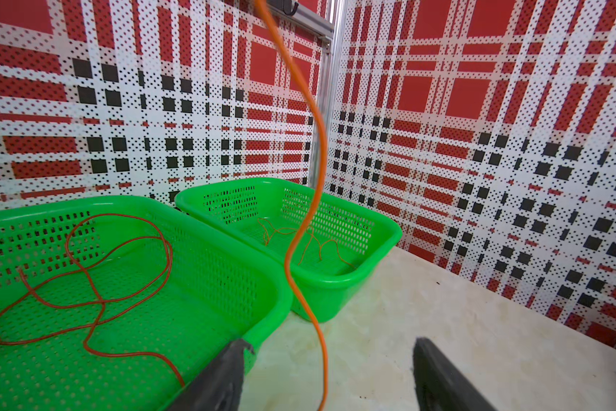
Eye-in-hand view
1. side-to-side offset of the green basket seen at (48,387) from fingertips
10.2in left
2. To get the green basket seen at (48,387) straight ahead of the gripper, up or down in its camera view?
down
3. From this vantage point, how far off is the green basket seen at (48,387)?
8.9in
